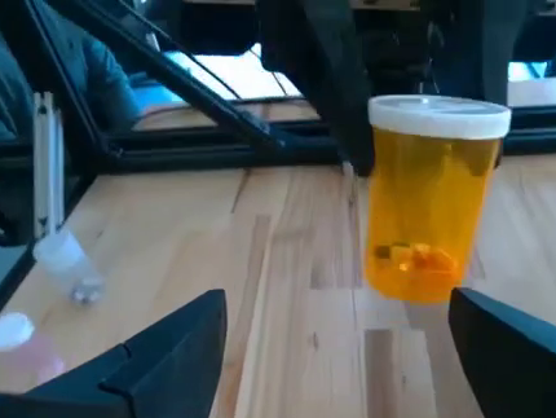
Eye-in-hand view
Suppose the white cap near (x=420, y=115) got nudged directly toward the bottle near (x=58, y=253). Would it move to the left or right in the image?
Left.
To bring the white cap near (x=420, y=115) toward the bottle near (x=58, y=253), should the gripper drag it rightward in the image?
No.
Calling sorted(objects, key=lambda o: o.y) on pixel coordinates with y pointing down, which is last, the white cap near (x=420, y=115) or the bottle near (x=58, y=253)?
The bottle.
